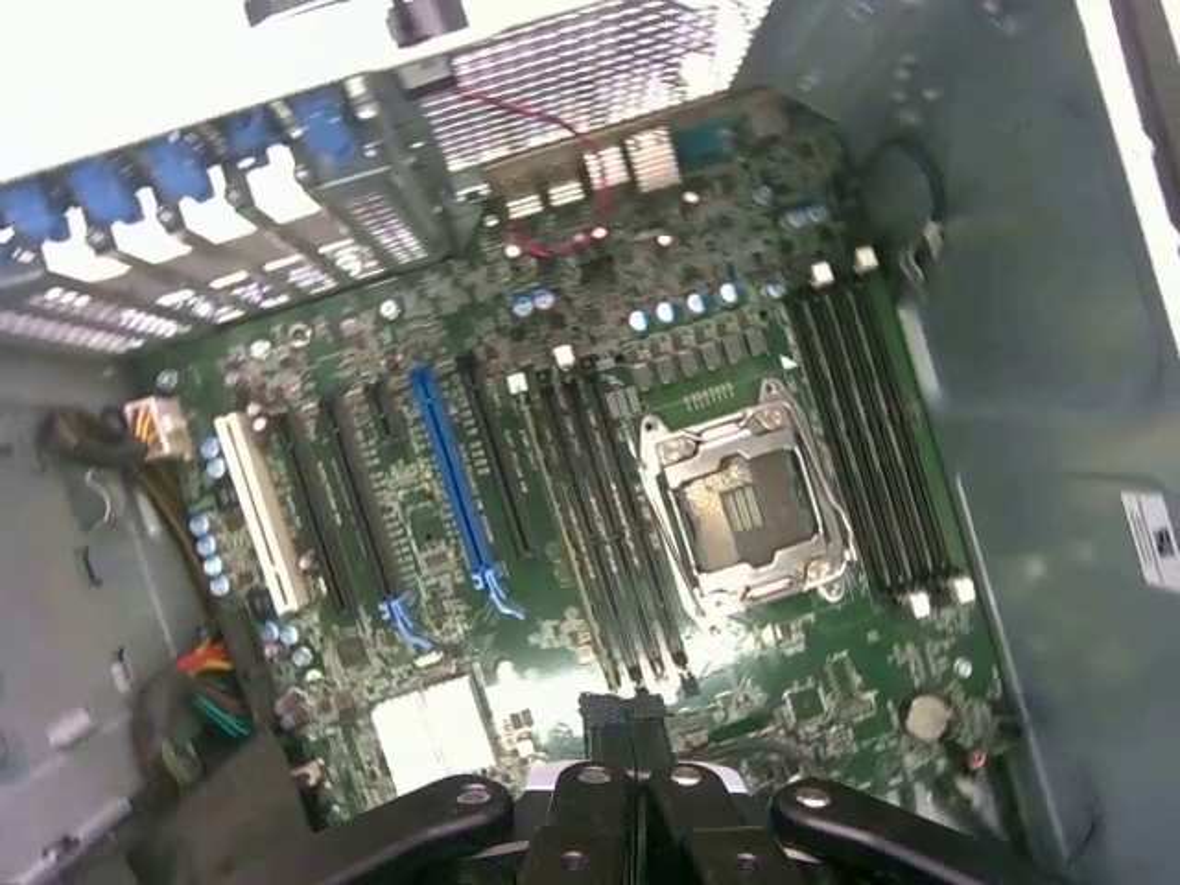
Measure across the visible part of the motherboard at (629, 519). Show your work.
True span: about 30.6 cm
Edges: (258, 640), (926, 424)
Span in the image = sqrt((926 - 258)^2 + (640 - 424)^2) = 702 px
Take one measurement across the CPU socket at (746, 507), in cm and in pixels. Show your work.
True span: about 8.2 cm
Edges: (719, 419), (776, 599)
Span in the image = sqrt((776 - 719)^2 + (599 - 419)^2) = 189 px
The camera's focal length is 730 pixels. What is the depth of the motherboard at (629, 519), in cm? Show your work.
Depth = focal length * true span / span in the image = 730 * 30.6 / 702 = 31.8 cm
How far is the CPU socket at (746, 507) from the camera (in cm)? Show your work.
Depth = focal length * true span / span in the image = 730 * 8.2 / 189 = 31.7 cm
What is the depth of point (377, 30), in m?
0.16
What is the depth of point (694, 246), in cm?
31.8
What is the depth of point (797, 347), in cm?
32.0
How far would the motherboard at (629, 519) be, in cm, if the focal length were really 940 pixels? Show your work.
Depth = focal length * true span / span in the image = 940 * 30.6 / 702 = 41.0 cm
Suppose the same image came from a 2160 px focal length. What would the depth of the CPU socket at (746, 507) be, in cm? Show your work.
Depth = focal length * true span / span in the image = 2160 * 8.2 / 189 = 93.7 cm
